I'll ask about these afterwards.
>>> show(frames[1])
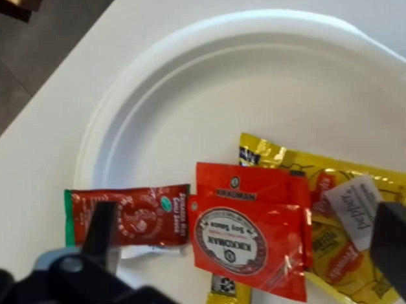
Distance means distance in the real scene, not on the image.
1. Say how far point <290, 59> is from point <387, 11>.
54 millimeters
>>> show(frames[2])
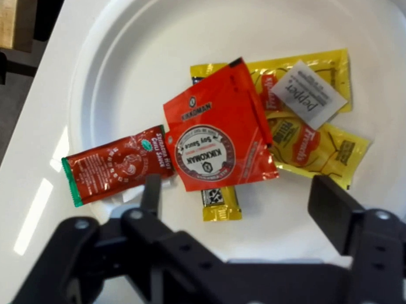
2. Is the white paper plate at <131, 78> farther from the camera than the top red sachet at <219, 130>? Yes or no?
Yes
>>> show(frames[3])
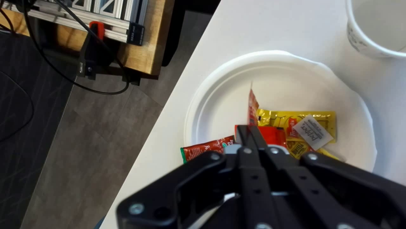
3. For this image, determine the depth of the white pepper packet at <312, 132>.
272 millimeters
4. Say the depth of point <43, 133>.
1927 millimeters
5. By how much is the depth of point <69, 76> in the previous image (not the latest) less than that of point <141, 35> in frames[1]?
47 millimeters
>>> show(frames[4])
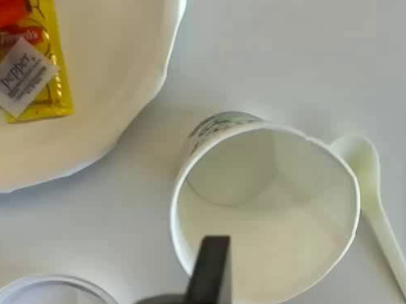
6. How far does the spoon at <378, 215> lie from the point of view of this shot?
390 millimeters
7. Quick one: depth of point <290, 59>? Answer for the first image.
263 millimeters
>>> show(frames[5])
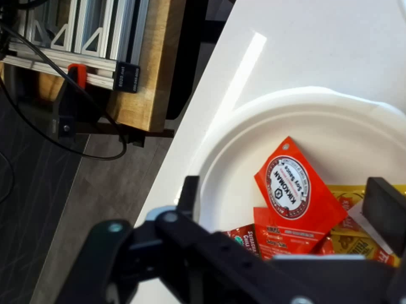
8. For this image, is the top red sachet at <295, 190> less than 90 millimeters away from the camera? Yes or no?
No
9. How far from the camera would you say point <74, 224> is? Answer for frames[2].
106 millimeters
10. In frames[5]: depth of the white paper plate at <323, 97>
206 millimeters
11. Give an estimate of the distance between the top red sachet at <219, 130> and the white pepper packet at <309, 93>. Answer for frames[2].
62 millimeters
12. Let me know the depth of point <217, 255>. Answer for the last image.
87 millimeters
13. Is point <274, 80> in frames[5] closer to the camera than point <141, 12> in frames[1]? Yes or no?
Yes
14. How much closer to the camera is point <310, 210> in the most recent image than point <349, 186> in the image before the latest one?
82 millimeters
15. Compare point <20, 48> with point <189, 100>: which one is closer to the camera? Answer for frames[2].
Point <189, 100>
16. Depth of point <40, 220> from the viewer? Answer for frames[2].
265 millimeters
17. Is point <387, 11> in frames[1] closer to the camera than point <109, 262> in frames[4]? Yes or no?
Yes
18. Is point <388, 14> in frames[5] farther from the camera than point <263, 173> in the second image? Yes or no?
Yes
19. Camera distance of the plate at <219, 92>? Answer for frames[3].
310 millimeters
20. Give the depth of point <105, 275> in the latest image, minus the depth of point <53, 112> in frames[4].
-267 millimeters
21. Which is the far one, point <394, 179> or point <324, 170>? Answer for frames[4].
Point <394, 179>
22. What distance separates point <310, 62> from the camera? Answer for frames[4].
367 millimeters
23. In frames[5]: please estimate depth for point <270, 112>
231 millimeters
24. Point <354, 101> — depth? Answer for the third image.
243 millimeters
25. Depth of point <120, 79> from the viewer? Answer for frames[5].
409 millimeters
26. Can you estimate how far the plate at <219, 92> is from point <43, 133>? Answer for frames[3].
2118 millimeters
